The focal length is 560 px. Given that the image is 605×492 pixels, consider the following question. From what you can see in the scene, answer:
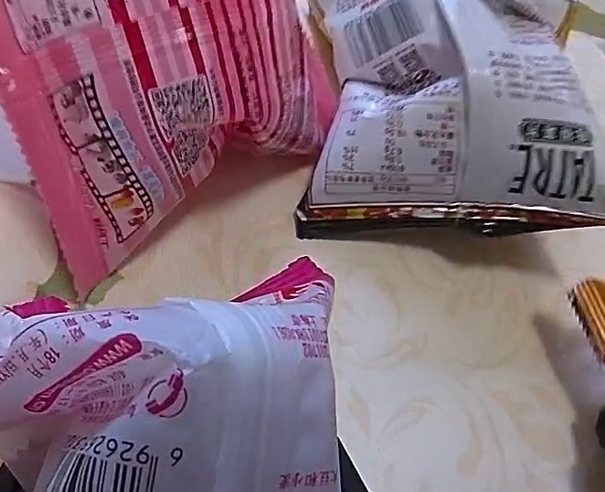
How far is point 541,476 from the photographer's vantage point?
7.32 inches

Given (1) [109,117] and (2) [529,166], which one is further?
(2) [529,166]

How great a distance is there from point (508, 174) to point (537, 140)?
0.01 metres

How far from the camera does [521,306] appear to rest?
0.699 ft

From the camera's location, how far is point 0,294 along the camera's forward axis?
149 mm

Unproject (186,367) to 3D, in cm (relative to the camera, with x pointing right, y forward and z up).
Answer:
(-1.4, 6.9, -1.5)

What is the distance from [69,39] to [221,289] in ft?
0.29

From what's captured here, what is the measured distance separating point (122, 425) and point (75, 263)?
0.09m

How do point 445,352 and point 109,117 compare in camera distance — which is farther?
point 445,352

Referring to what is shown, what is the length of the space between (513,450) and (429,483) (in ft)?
0.13

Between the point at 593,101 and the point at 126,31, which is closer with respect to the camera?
the point at 126,31

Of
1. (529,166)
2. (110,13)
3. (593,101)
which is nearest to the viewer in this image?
(110,13)

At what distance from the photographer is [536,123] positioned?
17.2 centimetres

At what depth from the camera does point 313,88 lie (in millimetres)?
181

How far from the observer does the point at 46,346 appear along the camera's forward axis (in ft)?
0.22

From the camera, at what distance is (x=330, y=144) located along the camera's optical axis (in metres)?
0.19

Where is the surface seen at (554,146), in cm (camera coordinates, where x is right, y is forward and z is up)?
(8.5, 17.3, 3.4)

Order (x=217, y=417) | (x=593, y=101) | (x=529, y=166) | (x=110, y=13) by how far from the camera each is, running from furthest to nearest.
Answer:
(x=593, y=101) → (x=529, y=166) → (x=110, y=13) → (x=217, y=417)

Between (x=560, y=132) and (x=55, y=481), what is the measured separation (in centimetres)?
17.6

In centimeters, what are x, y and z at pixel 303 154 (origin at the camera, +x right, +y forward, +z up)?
(0.1, 20.7, 3.4)

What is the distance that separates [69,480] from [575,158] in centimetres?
17.7

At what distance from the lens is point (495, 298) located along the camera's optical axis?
0.689ft

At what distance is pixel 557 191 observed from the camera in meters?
0.18
